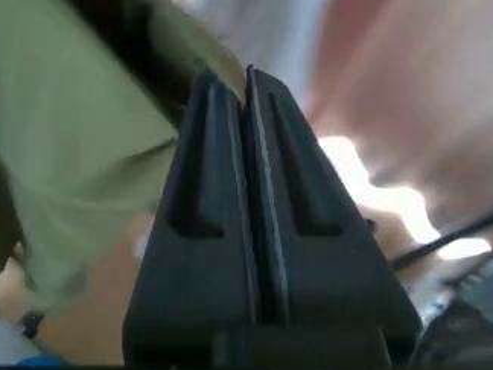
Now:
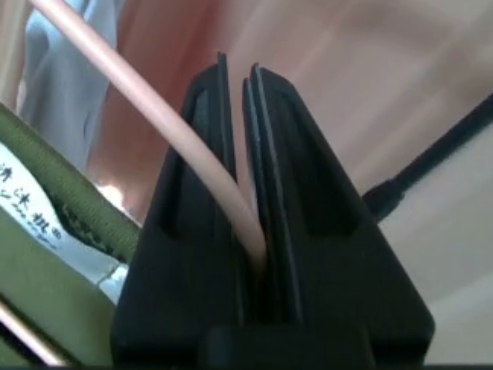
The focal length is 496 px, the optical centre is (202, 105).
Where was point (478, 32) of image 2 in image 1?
out of view
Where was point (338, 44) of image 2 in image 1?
out of view
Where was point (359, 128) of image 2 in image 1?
out of view
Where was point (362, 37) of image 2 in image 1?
out of view
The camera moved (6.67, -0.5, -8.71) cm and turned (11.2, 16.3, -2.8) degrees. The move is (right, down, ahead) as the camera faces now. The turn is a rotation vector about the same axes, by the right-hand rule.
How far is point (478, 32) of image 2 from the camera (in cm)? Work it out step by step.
In image 1: out of view, so can't triangulate
Depth ≈ 58.5 cm
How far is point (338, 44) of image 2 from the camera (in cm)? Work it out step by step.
In image 1: out of view, so can't triangulate
Depth ≈ 66.9 cm
